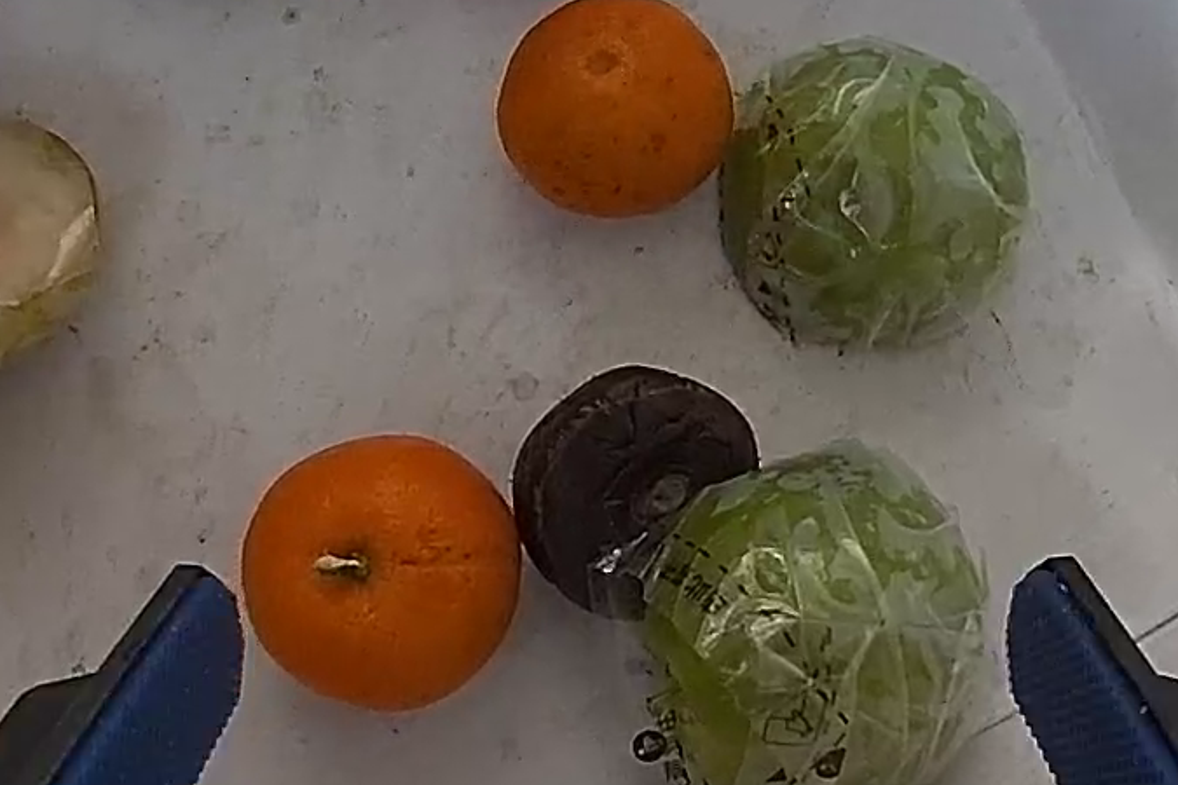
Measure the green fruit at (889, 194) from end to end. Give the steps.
Real size ~ 5.7 cm
Edge pixels: (721, 194), (1028, 194)
Size in the image = 1028 - 721 = 307 px
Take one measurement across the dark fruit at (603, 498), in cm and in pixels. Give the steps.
Real size ~ 4.0 cm
Edge pixels: (543, 574), (697, 382)
Size in the image = sqrt((697 - 543)**2 + (574 - 382)**2) = 246 px
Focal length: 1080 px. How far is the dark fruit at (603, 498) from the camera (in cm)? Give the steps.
Depth = focal length * real size / size in the image = 1080 * 4.0 / 246 = 17.6 cm
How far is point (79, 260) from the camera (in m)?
0.17
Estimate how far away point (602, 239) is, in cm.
20.9
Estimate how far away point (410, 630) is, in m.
0.15
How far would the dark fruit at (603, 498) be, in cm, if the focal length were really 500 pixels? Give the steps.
Depth = focal length * real size / size in the image = 500 * 4.0 / 246 = 8.1 cm
